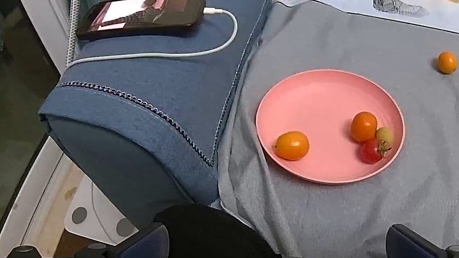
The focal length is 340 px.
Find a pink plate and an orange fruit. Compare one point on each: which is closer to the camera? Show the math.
Pink plate: pixel (317, 103), depth ≈ 48.5 cm
Orange fruit: pixel (292, 144), depth ≈ 41.5 cm
Comparison: 41.5 < 48.5
Closer to the camera: orange fruit
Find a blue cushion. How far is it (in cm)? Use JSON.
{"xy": [142, 124], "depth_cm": 29.7}
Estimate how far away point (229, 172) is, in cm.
41.2
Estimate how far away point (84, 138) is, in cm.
30.5
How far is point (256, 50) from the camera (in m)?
0.547
